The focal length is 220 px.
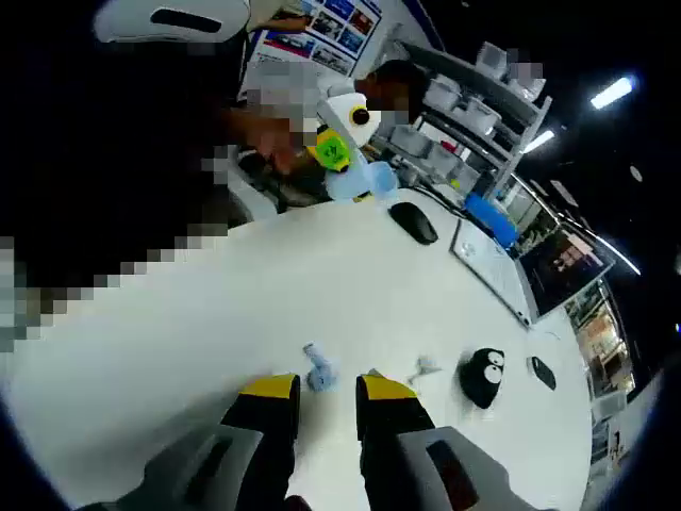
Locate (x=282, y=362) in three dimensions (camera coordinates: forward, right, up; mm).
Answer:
(143, -34, -64)

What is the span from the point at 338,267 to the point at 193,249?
14.6 centimetres

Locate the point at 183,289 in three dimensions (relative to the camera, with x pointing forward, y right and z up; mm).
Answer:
(147, -116, -15)

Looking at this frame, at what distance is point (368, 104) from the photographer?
216 mm

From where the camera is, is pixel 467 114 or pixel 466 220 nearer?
pixel 466 220

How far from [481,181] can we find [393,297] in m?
1.060

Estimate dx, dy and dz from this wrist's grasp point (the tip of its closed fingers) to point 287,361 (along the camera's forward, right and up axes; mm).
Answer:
(17, -42, -8)

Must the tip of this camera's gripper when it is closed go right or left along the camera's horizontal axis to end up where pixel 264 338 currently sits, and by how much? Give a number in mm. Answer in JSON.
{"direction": "left", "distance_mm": 60}

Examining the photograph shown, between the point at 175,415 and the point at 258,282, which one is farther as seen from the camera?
the point at 258,282

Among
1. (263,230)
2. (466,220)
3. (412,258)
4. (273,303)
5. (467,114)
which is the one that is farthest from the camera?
(467,114)

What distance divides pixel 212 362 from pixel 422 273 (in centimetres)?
27.1

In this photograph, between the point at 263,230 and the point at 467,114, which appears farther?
the point at 467,114

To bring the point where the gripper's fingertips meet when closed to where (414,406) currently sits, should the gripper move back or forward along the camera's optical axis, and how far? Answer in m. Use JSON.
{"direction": "back", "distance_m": 0.055}

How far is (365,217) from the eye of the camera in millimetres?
337

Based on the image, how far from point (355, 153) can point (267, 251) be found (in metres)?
0.121

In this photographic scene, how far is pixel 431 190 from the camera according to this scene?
74.9 cm

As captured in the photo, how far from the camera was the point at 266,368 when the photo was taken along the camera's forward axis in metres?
0.135

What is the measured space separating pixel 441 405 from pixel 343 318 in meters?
0.123

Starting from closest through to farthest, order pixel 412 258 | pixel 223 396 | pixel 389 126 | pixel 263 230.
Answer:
1. pixel 223 396
2. pixel 263 230
3. pixel 412 258
4. pixel 389 126

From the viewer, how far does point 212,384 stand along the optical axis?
112 mm

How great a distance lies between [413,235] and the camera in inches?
14.03

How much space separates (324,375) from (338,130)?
253mm

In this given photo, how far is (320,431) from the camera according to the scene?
0.117m

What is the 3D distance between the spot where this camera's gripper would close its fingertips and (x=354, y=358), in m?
0.042

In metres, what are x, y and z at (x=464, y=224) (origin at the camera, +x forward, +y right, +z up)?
(0.549, 0.376, 0.130)

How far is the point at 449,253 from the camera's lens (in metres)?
0.382

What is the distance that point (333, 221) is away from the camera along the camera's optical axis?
292mm
